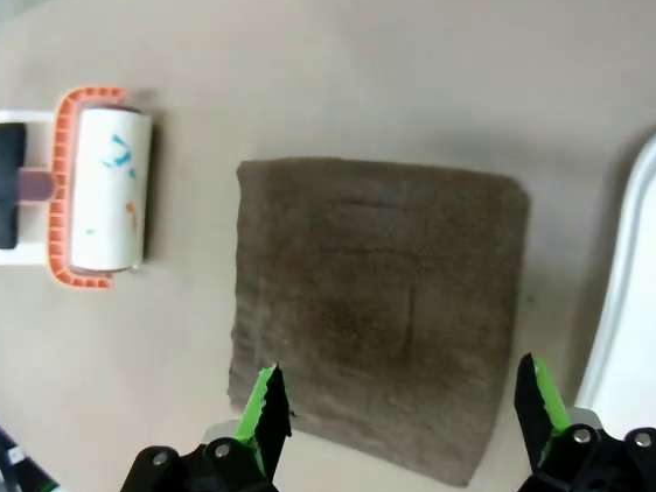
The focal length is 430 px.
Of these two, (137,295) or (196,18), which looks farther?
(137,295)

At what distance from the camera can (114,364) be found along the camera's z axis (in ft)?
1.04

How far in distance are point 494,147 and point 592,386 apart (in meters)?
0.12

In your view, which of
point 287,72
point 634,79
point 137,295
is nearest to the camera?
point 634,79

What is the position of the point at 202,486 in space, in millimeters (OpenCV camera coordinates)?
(-29, 56, 85)

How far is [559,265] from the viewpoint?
7.34 inches

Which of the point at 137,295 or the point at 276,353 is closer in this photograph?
the point at 276,353

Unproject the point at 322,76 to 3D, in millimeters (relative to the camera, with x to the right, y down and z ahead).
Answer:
(-3, -95, 227)

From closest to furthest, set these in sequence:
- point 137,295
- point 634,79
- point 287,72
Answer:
point 634,79 < point 287,72 < point 137,295

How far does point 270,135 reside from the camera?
0.793 feet

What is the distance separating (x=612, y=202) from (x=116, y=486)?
477 mm

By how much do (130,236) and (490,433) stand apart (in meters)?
0.25

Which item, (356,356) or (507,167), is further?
(356,356)

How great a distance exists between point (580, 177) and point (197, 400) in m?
0.28

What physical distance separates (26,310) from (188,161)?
0.29 m

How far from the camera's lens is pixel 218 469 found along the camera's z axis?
0.268 ft

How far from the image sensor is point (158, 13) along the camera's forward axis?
10.68 inches

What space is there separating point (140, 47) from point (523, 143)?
10.79 inches

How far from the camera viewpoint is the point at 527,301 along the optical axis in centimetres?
19.4

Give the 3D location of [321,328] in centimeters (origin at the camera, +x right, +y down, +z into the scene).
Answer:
(-0.3, 4.5, 23.0)

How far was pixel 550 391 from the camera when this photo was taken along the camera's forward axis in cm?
9.8

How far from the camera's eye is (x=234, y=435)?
95mm

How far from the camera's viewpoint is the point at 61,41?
0.32 meters
